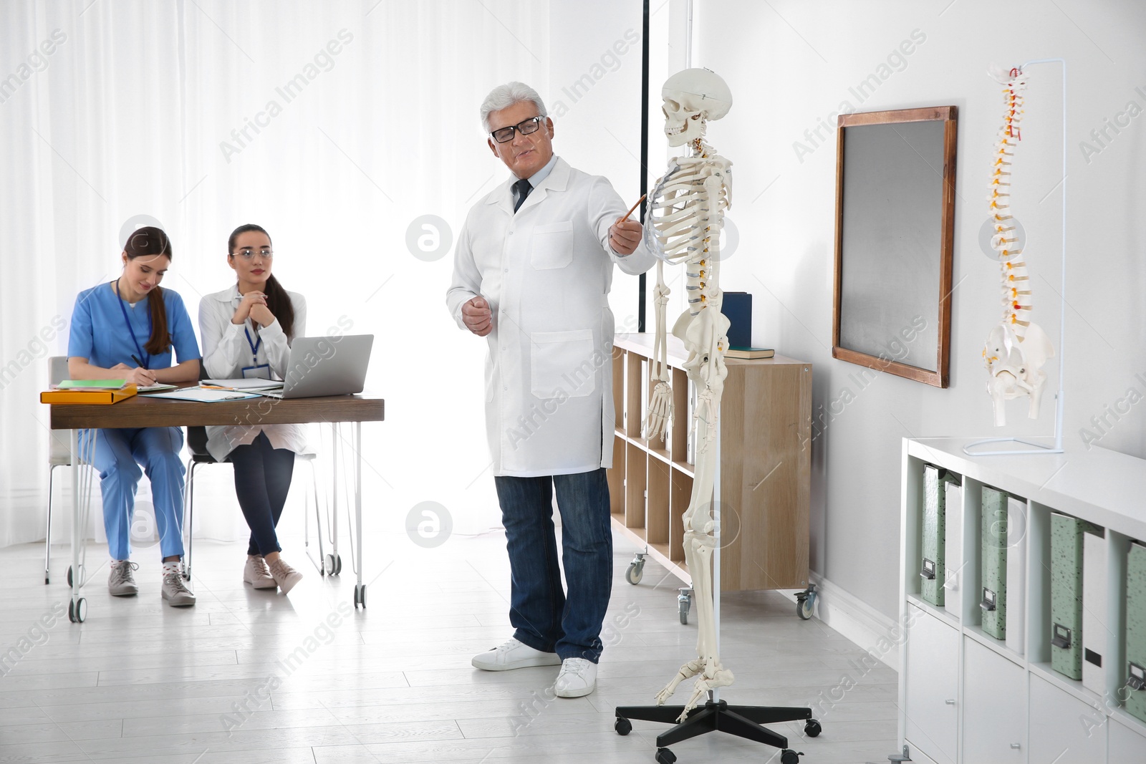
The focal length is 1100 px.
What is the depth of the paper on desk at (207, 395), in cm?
343.6
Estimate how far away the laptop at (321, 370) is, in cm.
344.3
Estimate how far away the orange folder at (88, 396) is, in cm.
329.5
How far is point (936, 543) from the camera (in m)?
2.33
